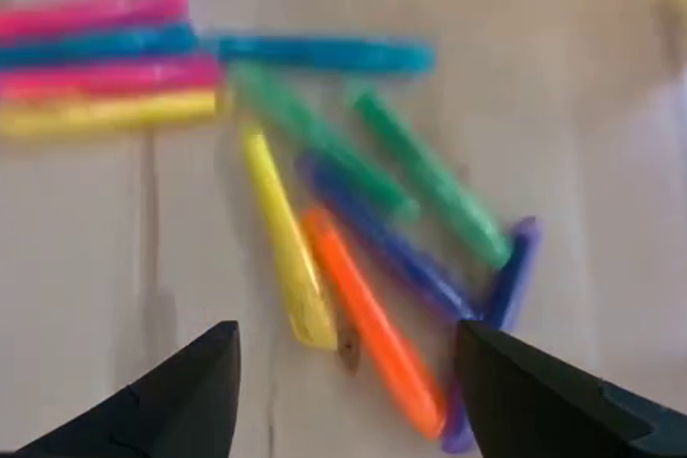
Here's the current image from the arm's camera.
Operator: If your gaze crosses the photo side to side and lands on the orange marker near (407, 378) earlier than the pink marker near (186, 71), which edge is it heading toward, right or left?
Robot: left
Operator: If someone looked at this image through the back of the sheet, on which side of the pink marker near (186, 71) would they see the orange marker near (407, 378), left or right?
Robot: left
